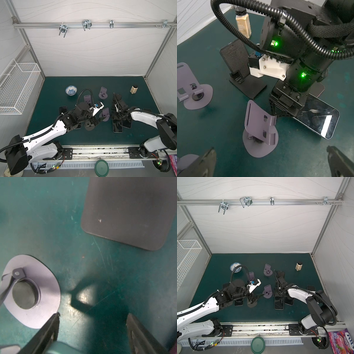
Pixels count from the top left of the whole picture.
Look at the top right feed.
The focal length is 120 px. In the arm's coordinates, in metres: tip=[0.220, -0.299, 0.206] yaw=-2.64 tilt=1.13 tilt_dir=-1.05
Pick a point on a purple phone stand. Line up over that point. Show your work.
Purple phone stand: at (259, 129)
Spot straight below the gripper: (273, 174)
Offset right in the picture ≈ -0.024 m
Offset up in the picture ≈ 0.060 m
Picture right, in the arm's axes = (cos(yaw), sin(yaw)) = (cos(-2.64), sin(-2.64)) = (-0.877, -0.481)
Picture up, in the arm's axes = (-sin(yaw), cos(yaw)) = (0.481, -0.877)
Move = offset right · picture right + offset up · picture up = -0.024 · (-0.877, -0.481) + 0.060 · (0.481, -0.877) = (0.050, -0.041) m
New position = tip + move = (0.220, -0.299) + (0.050, -0.041) = (0.270, -0.340) m
Distance to move = √(0.050² + (-0.041)²) = 0.065 m
Lined up before moving (within 0.02 m)? 0.065 ≥ 0.02, so no
